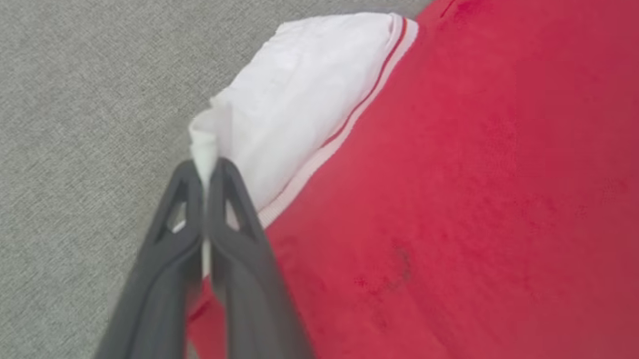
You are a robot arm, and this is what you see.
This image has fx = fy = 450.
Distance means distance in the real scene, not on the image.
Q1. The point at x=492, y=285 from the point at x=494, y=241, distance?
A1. about 2.0 cm

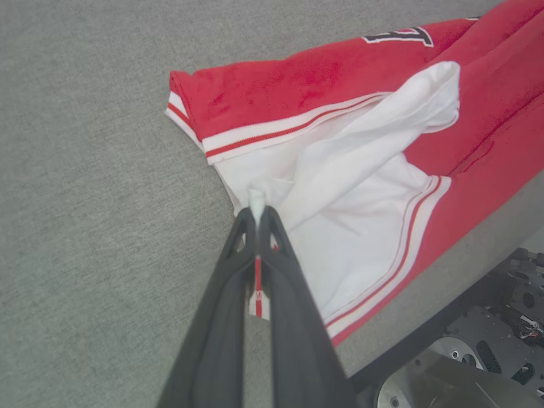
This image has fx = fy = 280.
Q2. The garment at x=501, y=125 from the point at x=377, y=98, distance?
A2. about 11.7 cm

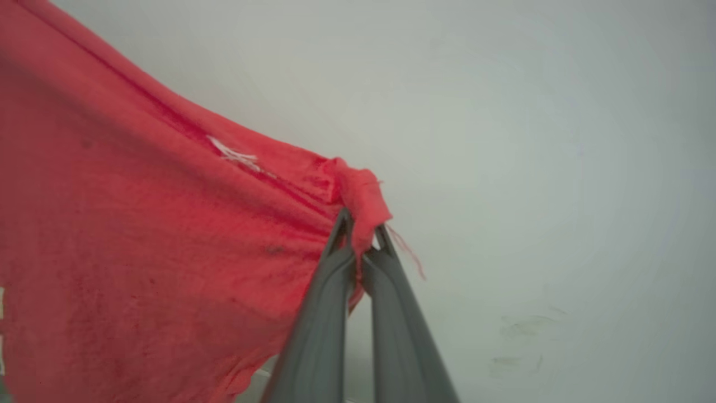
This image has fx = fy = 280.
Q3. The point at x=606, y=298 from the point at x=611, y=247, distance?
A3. about 9.1 cm

